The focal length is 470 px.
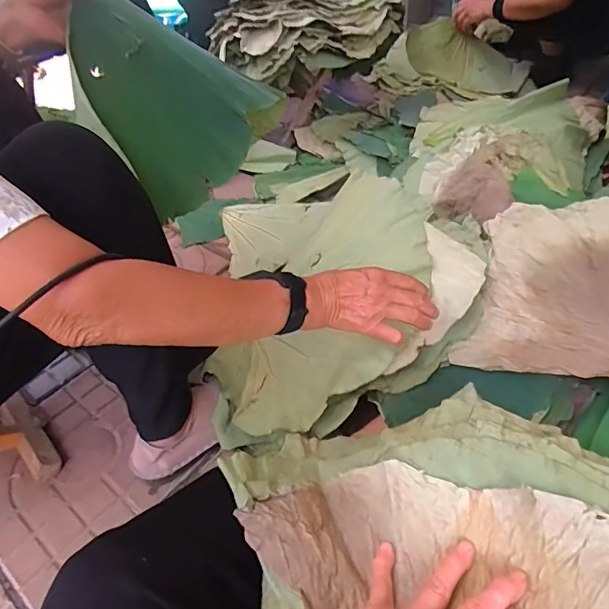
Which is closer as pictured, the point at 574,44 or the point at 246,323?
the point at 246,323

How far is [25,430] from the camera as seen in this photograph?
0.71m

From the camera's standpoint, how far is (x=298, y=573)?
0.35 metres

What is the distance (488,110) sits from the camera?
1.20 m

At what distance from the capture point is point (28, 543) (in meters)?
0.64

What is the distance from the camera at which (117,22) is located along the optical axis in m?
0.61

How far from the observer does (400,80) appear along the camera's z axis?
180.0 cm

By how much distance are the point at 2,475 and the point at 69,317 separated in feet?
1.66

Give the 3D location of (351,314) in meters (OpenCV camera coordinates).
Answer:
(0.051, 0.011, 0.516)

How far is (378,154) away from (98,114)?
2.473 feet

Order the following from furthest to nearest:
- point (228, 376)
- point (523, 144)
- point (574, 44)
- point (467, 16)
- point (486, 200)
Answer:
1. point (574, 44)
2. point (467, 16)
3. point (523, 144)
4. point (486, 200)
5. point (228, 376)

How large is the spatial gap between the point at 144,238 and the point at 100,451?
400 mm

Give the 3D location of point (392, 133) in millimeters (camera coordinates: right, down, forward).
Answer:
(231, -446, 1228)

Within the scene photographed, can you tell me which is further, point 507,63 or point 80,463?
point 507,63

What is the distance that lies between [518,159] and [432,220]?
28.3 cm

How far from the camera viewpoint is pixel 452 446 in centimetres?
41.0

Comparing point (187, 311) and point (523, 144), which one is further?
point (523, 144)

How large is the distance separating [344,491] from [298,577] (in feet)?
0.30

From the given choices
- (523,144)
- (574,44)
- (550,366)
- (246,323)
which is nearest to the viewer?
(246,323)

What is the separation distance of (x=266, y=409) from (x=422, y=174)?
71.0cm

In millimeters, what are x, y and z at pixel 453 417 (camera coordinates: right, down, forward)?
(144, 109, 452)

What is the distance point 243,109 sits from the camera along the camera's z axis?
0.69 meters

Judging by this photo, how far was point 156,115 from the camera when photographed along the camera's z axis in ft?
2.28
